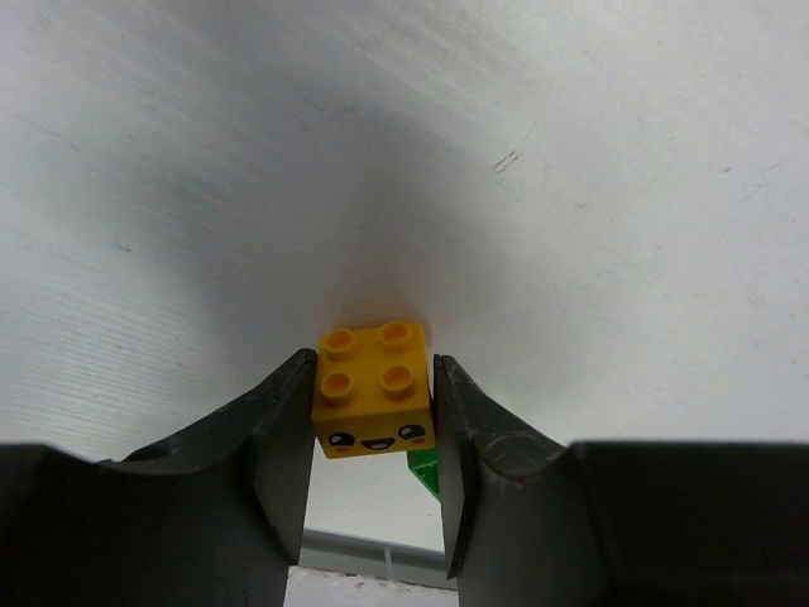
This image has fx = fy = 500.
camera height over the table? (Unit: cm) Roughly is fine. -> 11 cm
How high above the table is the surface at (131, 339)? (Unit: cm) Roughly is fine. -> 0 cm
